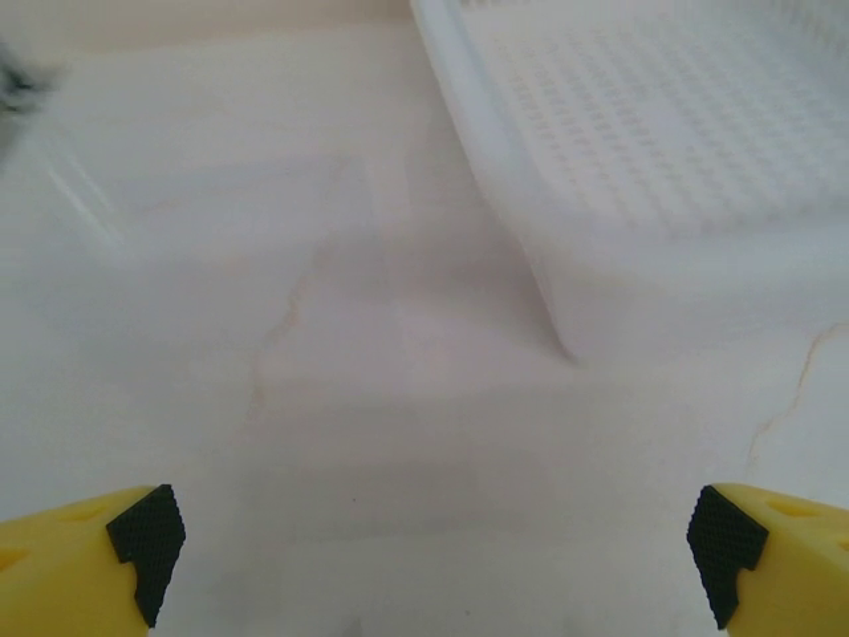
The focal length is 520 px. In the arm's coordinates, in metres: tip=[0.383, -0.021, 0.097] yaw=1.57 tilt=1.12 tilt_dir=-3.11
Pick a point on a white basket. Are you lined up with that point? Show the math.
White basket: pixel (655, 142)
Spot straight below the gripper: (451, 600)
Error right in the image ≈ 0.111 m
Error up in the image ≈ 0.202 m
Image right, in the arm's axes = (cos(yaw), sin(yaw)) = (cos(1.57), sin(1.57)) = (0.001, 1.000)
Image up, in the arm's axes = (-sin(yaw), cos(yaw)) = (-1.000, 0.001)
Move = error right × image right + error up × image up = 0.111 × (0.001, 1.000) + 0.202 × (-1.000, 0.001) = (-0.202, 0.111) m
Goal = tip + move = (0.383, -0.021) + (-0.202, 0.111) = (0.181, 0.090) m
Length of the move = √((-0.202)² + 0.111²) = 0.230 m
Lined up (within 0.02 m)? 0.230 ≥ 0.02, so no
